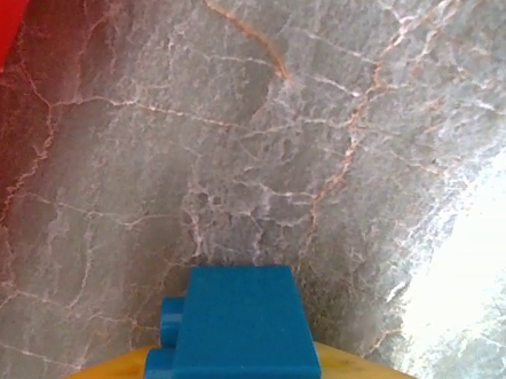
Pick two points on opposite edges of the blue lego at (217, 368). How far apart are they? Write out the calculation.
True size ≈ 2.5 cm
Edges: (145, 368), (319, 368)
Apparent size = 319 - 145 = 174 px
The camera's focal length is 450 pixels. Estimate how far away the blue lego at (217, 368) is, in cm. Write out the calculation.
Depth = focal length * true size / apparent size = 450 * 2.5 / 174 = 6.5 cm
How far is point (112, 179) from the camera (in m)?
0.086
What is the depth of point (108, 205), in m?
0.088
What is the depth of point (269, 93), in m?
0.079
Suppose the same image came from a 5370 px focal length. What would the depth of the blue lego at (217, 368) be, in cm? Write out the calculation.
Depth = focal length * true size / apparent size = 5370 * 2.5 / 174 = 77.2 cm
